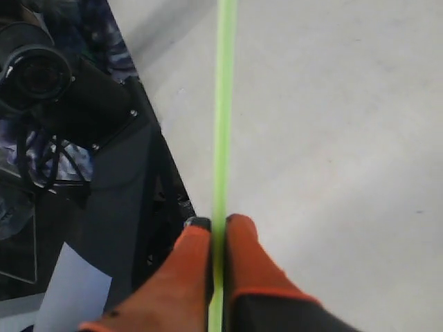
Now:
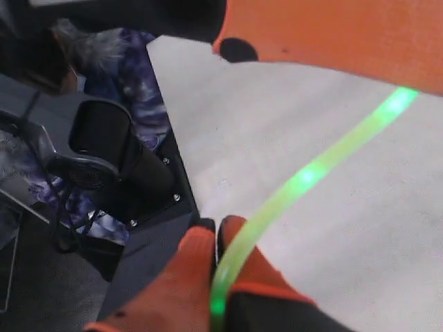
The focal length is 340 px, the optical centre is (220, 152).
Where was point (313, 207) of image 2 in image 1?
[266, 93]
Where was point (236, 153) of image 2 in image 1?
[192, 62]
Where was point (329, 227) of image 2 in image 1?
[281, 107]
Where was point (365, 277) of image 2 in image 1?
[316, 143]
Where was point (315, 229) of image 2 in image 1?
[268, 113]
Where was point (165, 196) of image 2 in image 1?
[123, 115]
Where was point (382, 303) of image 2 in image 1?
[333, 164]
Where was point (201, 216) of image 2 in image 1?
[162, 128]
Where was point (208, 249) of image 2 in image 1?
on the gripper
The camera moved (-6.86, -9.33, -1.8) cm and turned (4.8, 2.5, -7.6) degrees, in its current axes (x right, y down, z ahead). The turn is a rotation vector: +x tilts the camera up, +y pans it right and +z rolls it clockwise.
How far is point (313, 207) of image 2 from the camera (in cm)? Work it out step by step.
Match in image 1: (266, 93)
Lens distortion: small
Corrected for the turn = (266, 93) rotated by (-4.8, -2.5, 7.6) degrees = (256, 128)
Disparity in y = 128 - 207 = -79 px
Pixels from centre = 128 - 152 = -24 px
Depth = (focal length · move down - pixels from centre · move ahead) / disparity = (340 · (-9.33) - (-24) · (-1.8)) / (-79) = (-3172.2 - 43.2) / (-79) = -3215.4 / (-79) = 40.7 cm
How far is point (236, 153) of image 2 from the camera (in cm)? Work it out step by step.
Match in image 1: (192, 62)
Lens distortion: small
Corrected for the turn = (192, 62) rotated by (-4.8, -2.5, 7.6) degrees = (188, 88)
Disparity in y = 88 - 153 = -65 px
Pixels from centre = 88 - 152 = -64 px
Depth = (focal length · move down - pixels from centre · move ahead) / disparity = (340 · (-9.33) - (-64) · (-1.8)) / (-65) = (-3172.2 - 115.2) / (-65) = -3287.4 / (-65) = 50.6 cm
